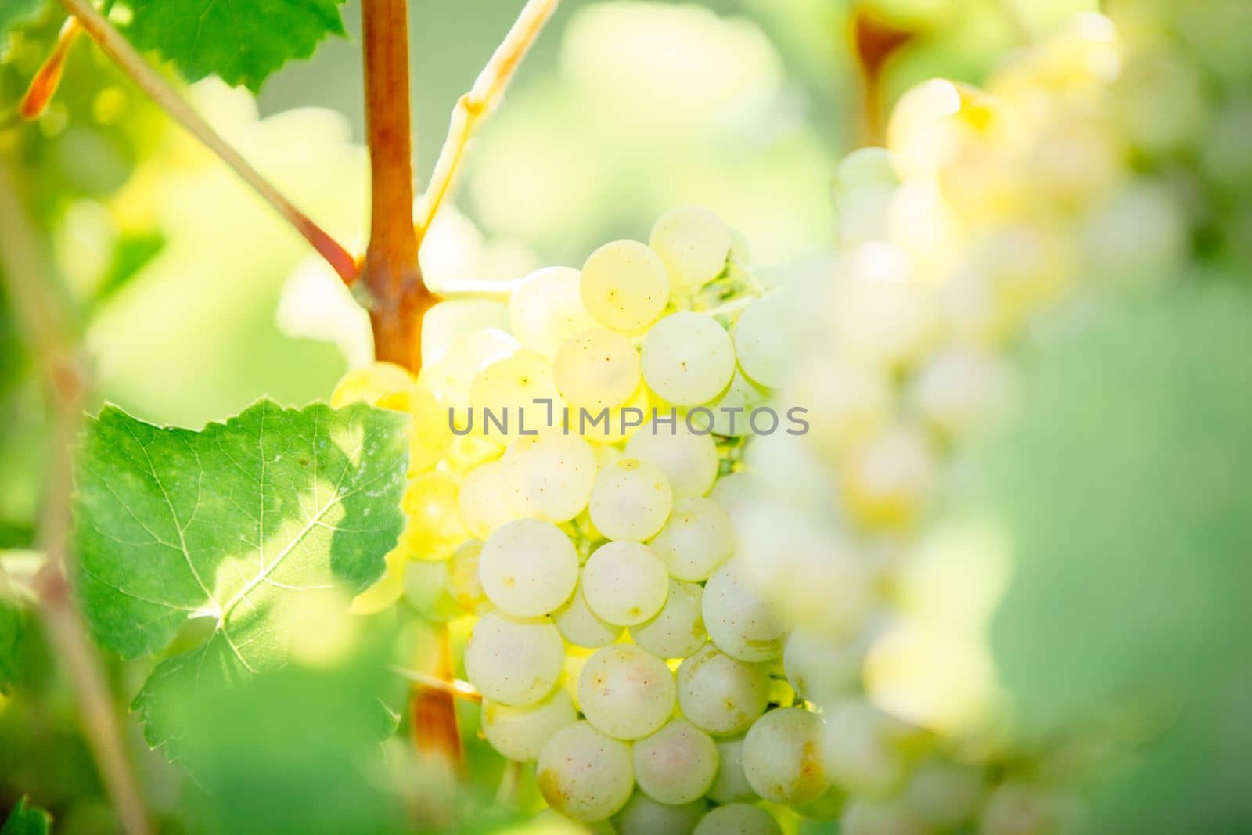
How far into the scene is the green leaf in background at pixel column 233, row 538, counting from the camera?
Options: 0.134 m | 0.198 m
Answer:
0.198 m
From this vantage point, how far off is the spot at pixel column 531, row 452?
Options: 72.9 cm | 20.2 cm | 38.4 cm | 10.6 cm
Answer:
20.2 cm
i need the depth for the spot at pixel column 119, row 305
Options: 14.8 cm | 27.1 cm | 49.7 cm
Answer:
27.1 cm
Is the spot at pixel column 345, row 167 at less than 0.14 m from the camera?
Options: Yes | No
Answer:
No
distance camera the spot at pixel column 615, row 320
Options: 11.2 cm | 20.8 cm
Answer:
20.8 cm
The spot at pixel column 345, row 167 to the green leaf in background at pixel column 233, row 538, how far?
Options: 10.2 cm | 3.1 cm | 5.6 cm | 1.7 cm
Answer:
10.2 cm
